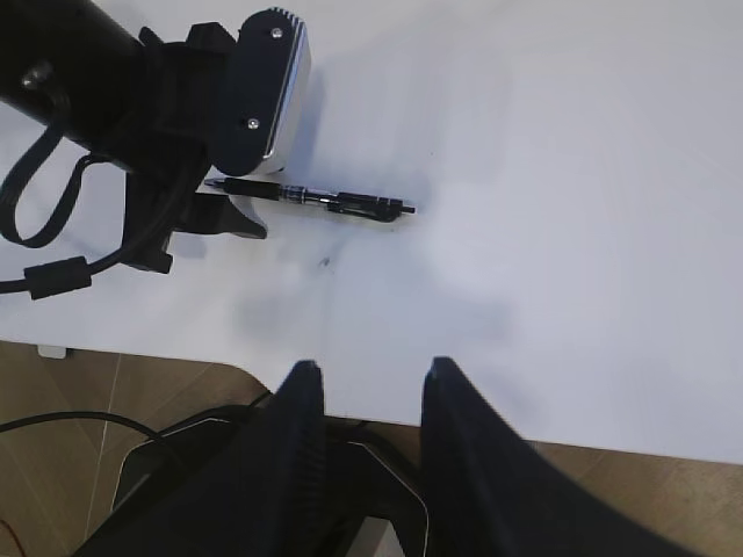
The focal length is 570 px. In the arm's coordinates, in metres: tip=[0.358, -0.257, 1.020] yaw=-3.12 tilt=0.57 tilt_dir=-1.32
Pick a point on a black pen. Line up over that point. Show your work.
Black pen: pixel (383, 209)
Spot straight below the gripper: (418, 345)
Offset right in the picture ~ -0.020 m
Offset up in the picture ~ 0.087 m
Picture right, in the arm's axes = (cos(yaw), sin(yaw)) = (cos(-3.12), sin(-3.12)) = (-1.000, -0.022)
Picture up, in the arm's axes = (-sin(yaw), cos(yaw)) = (0.022, -1.000)
Move = offset right * picture right + offset up * picture up = -0.020 * (-1.000, -0.022) + 0.087 * (0.022, -1.000) = (0.022, -0.087) m
Target = tip + move = (0.358, -0.257) + (0.022, -0.087) = (0.380, -0.344) m
Length of the move = sqrt(0.022**2 + (-0.087)**2) = 0.090 m
Already lined up (within 0.02 m)? 0.090 >= 0.02, so no
